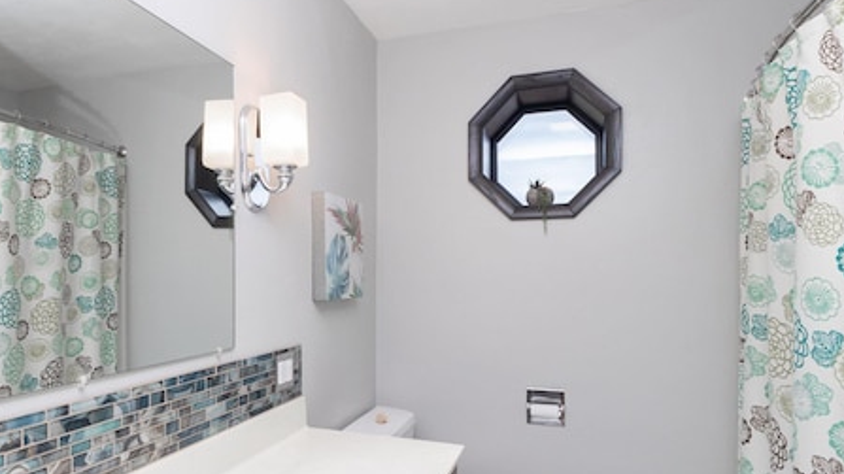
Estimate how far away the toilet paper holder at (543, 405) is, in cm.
234.4
